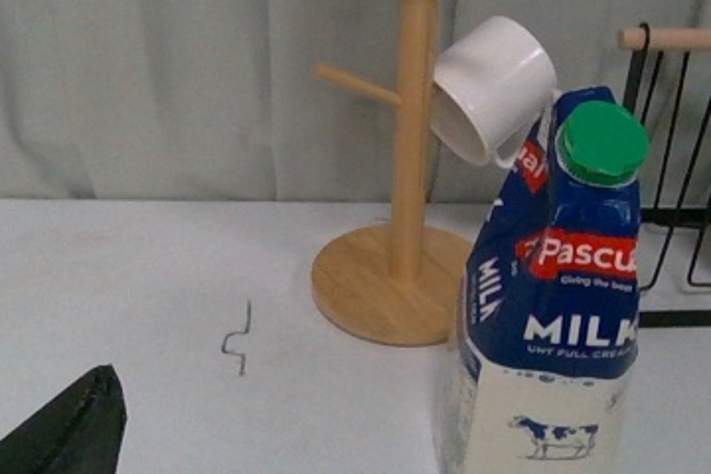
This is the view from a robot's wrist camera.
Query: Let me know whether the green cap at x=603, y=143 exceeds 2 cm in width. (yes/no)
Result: yes
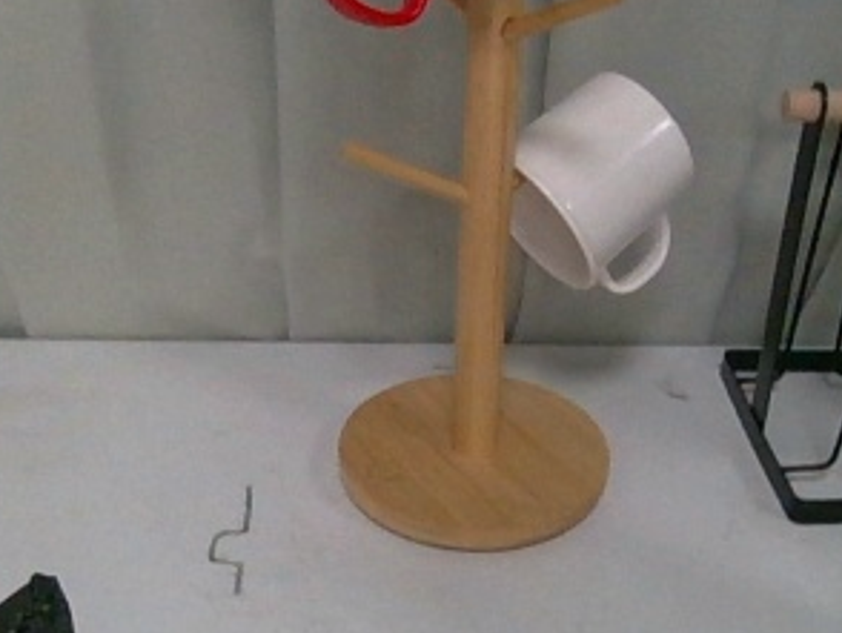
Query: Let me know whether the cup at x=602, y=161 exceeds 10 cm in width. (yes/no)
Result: no
